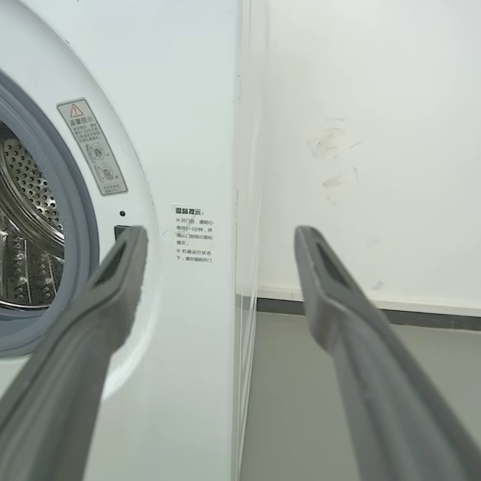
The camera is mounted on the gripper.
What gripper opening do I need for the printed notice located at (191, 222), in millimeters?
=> 33 millimeters
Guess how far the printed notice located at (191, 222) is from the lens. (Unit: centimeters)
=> 30 centimeters
